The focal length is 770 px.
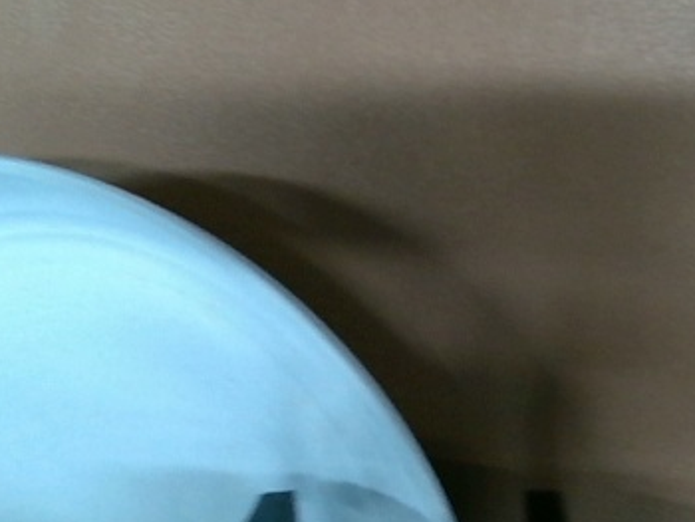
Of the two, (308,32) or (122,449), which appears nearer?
(308,32)

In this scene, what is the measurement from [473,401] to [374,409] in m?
0.02

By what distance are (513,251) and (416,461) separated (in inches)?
1.70

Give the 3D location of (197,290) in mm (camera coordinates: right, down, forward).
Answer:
(-29, 6, 157)

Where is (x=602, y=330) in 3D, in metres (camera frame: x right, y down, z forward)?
(0.049, 0.013, 0.142)

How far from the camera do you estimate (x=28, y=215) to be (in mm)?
162

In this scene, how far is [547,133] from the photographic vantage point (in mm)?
138

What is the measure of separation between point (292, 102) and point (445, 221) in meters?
0.04

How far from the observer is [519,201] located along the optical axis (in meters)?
0.14

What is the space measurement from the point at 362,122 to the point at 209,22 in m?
0.04

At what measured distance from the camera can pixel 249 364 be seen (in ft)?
0.52

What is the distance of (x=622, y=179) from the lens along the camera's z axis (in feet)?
0.44

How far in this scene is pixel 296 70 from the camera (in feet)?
0.51

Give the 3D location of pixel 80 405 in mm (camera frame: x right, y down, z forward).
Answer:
(-57, 31, 175)

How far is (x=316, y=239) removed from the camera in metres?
0.16

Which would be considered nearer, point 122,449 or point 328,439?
point 328,439

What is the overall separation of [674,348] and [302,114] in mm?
85

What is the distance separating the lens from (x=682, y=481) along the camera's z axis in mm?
141

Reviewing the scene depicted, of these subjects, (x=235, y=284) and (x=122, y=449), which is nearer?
(x=235, y=284)

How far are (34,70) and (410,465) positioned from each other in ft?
0.39

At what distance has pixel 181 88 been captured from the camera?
0.541 feet
